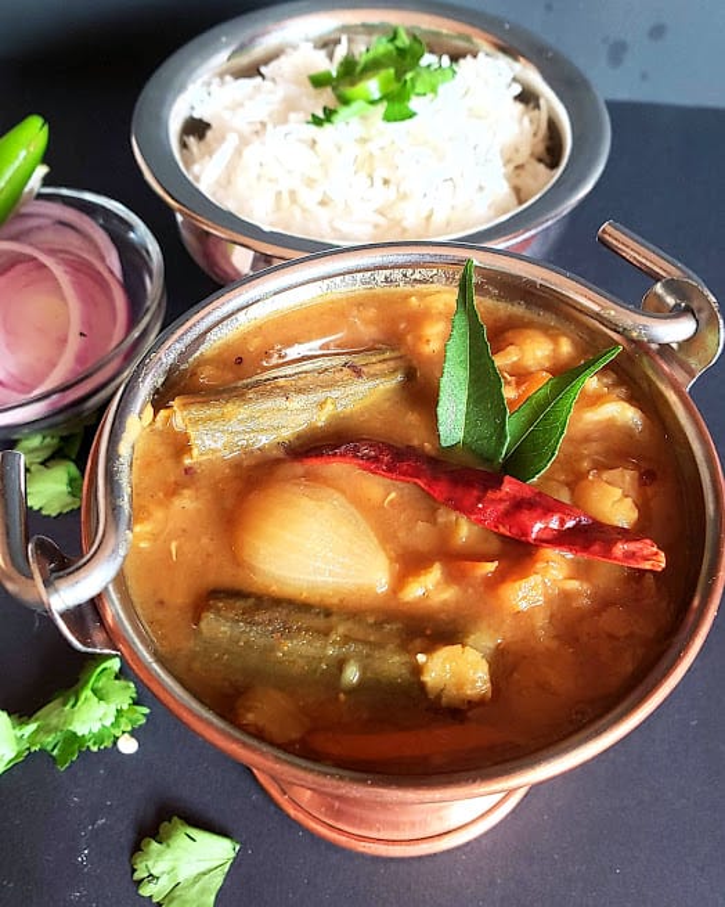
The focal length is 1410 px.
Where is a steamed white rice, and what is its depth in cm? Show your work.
Pixel: (368, 154)
Endpoints: (183, 151), (543, 157)
Apparent span = √((543 - 183)² + (157 - 151)²) = 360 px
Physical span ≈ 10.9 cm
Distance = focal length × physical span / apparent span = 1410 × 10.9 / 360 = 42.7 cm
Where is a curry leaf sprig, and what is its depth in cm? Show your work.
Pixel: (487, 402)
Endpoints: (451, 321), (548, 463)
Apparent span = √((548 - 451)² + (463 - 321)²) = 172 px
Physical span ≈ 3.3 cm
Distance = focal length × physical span / apparent span = 1410 × 3.3 / 172 = 27.1 cm
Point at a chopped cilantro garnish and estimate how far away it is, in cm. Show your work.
Pixel: (381, 79)
Endpoints: (310, 117), (451, 64)
Apparent span = √((451 - 310)² + (117 - 64)²) = 151 px
Physical span ≈ 4.5 cm
Distance = focal length × physical span / apparent span = 1410 × 4.5 / 151 = 42.0 cm
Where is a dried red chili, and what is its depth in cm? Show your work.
Pixel: (498, 501)
Endpoints: (296, 454), (662, 562)
Apparent span = √((662 - 296)² + (562 - 454)²) = 382 px
Physical span ≈ 7.4 cm
Distance = focal length × physical span / apparent span = 1410 × 7.4 / 382 = 27.3 cm
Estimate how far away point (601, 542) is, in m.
0.271
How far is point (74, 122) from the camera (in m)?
0.503
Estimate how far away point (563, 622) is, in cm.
27.0
